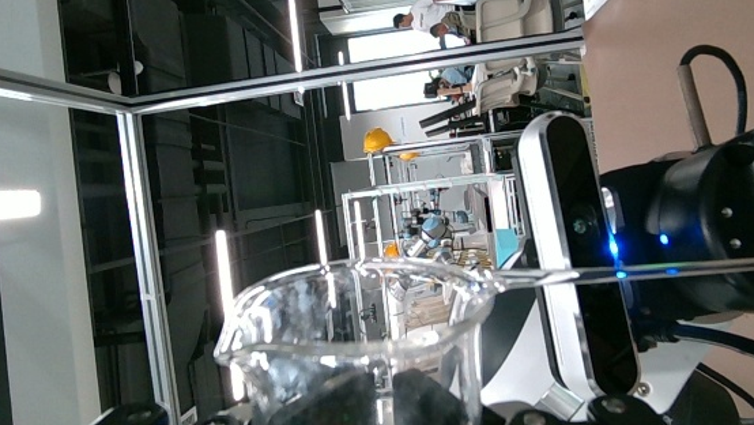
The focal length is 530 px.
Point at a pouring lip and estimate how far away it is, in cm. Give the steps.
Position in the image: (472, 290)
Edge pixels: (230, 314), (490, 304)
Apparent size = √((490 − 230)² + (314 − 304)²) = 260 px
Physical size ≈ 5.8 cm
Distance = focal length × physical size / apparent size = 530 × 5.8 / 260 = 11.8 cm
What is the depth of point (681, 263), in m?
0.168
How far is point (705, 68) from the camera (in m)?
0.716
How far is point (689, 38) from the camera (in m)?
0.750
